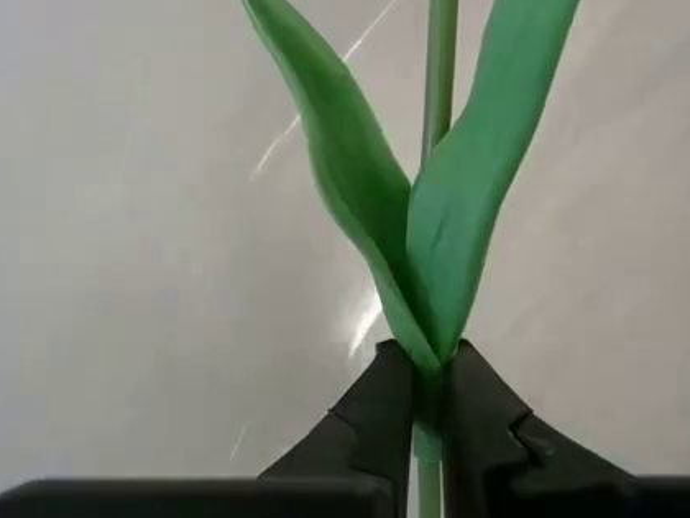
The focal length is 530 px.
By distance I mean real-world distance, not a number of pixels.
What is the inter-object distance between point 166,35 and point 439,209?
159mm

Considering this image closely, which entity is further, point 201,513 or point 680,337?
point 680,337

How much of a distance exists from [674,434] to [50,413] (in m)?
0.245

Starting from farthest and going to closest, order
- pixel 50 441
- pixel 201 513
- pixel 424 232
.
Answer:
1. pixel 50 441
2. pixel 424 232
3. pixel 201 513

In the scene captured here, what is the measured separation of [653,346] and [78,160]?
0.793 ft

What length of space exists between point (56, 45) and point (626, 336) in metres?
0.253

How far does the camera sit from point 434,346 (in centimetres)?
10.0

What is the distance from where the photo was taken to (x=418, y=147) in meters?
0.216

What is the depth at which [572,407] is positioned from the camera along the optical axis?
0.212m

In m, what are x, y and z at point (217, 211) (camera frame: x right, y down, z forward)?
(-0.048, -0.018, 0.203)

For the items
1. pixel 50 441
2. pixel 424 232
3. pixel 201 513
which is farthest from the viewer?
pixel 50 441

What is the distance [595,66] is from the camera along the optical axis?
0.233m

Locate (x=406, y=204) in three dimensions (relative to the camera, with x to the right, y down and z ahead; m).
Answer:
(0.013, -0.011, 0.112)

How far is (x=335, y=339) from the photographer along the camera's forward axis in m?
0.203

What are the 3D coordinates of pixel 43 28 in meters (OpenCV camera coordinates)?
(-0.112, -0.086, 0.204)

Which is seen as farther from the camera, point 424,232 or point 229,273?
point 229,273

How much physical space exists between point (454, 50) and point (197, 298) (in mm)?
137

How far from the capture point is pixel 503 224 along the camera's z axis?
217 millimetres

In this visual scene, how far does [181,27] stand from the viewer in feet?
0.692

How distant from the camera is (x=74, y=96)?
202 millimetres

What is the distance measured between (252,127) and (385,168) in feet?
0.368

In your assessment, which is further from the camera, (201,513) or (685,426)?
(685,426)

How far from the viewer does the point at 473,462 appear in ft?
0.211
